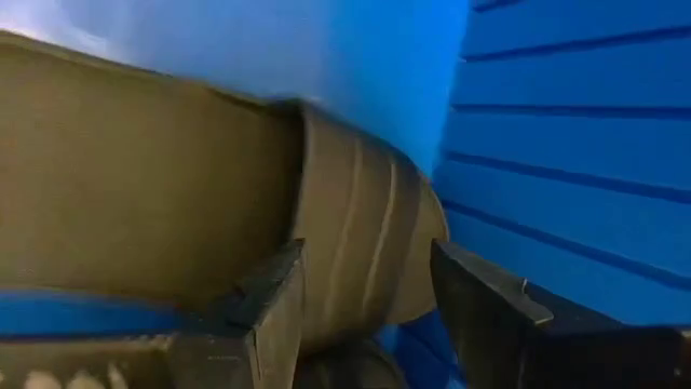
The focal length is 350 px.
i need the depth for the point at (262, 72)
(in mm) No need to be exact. 172
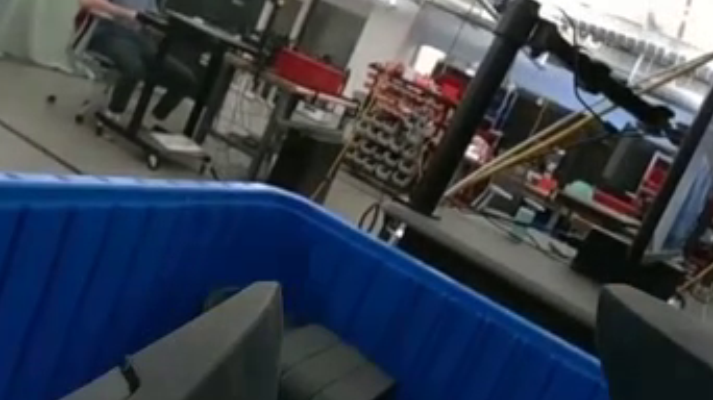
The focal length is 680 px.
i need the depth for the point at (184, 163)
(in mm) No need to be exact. 3585
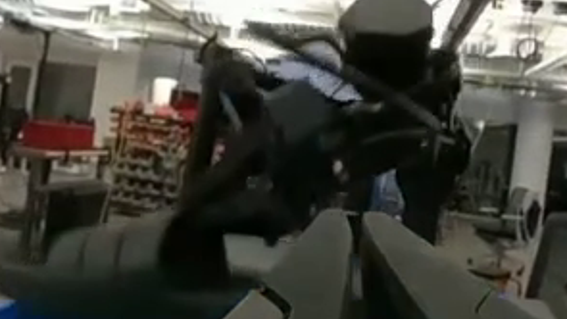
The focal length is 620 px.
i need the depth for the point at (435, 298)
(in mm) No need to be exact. 73
